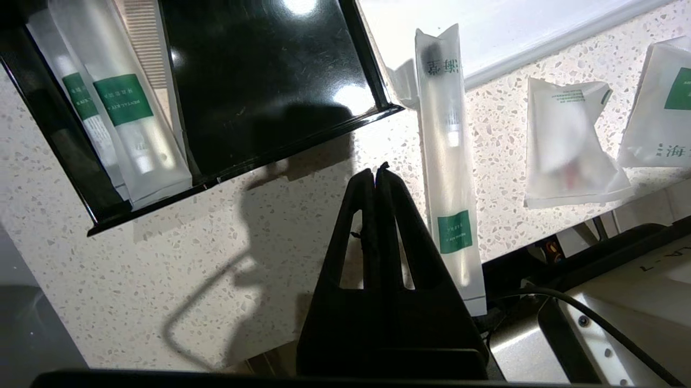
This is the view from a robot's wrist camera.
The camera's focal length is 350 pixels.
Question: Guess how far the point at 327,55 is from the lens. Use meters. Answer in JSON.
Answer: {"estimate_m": 0.255}

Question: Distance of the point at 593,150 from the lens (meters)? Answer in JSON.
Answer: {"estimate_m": 0.241}

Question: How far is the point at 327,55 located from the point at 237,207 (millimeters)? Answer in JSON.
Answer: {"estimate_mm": 135}

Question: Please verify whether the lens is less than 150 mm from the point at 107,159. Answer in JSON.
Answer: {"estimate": false}

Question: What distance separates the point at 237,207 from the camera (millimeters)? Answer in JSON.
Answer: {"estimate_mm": 279}

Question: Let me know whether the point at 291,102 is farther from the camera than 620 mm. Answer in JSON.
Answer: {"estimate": false}

